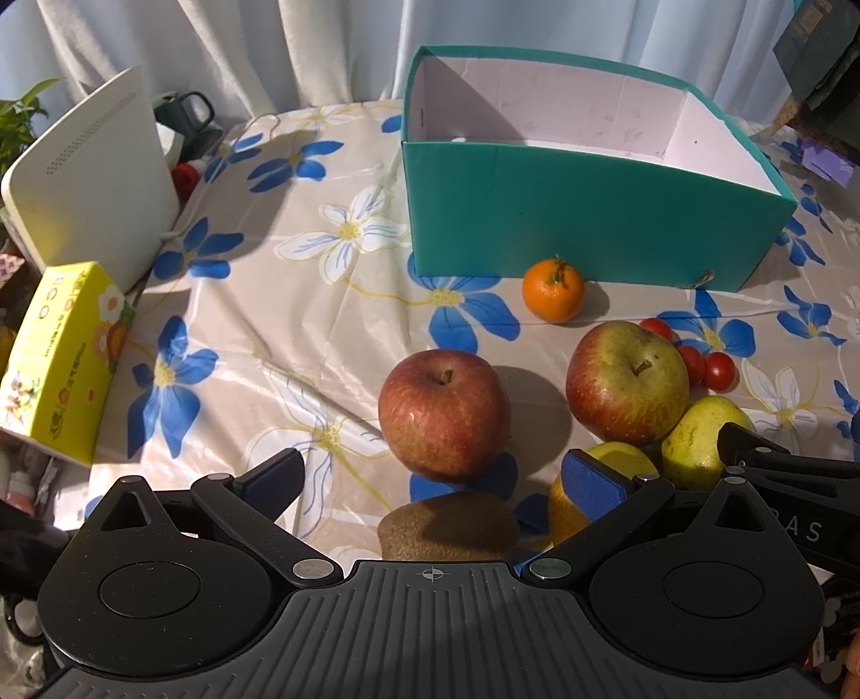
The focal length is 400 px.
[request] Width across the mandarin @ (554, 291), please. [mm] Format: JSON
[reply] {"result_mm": 41}
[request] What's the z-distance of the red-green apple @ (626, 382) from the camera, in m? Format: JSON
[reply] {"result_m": 0.176}
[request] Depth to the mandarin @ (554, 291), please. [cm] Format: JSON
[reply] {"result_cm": 23.3}
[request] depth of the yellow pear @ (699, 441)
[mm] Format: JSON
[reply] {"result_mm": 166}
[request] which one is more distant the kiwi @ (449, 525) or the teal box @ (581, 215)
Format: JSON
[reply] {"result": "teal box"}
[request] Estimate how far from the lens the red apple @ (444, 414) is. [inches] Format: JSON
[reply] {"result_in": 6.7}
